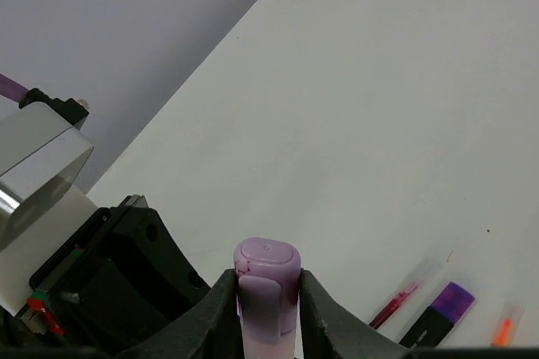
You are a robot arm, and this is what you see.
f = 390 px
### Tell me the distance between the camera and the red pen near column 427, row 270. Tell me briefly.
About 0.390 m from the camera.

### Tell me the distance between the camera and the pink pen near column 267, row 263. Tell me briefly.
About 0.129 m from the camera.

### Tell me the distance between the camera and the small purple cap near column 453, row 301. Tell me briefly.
About 0.356 m from the camera.

